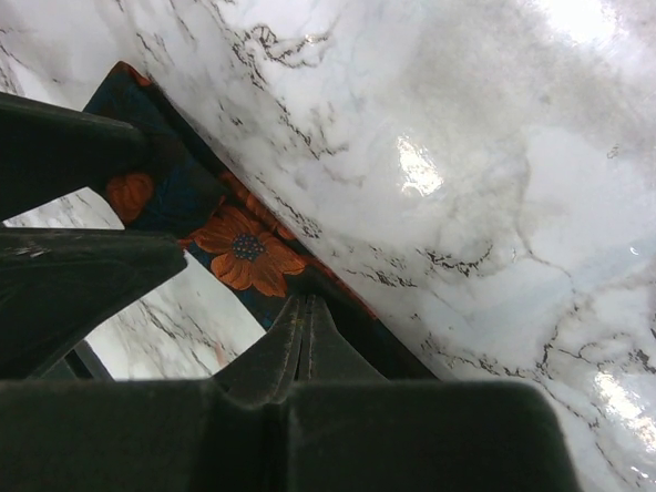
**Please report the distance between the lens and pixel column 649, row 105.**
roughly 95 mm

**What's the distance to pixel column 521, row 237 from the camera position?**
roughly 116 mm

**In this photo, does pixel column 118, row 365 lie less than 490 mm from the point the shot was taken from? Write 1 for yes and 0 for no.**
1

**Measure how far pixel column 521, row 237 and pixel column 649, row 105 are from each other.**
roughly 40 mm

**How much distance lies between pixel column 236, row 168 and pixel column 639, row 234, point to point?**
roughly 123 mm

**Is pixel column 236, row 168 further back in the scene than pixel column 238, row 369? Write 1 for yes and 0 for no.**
1

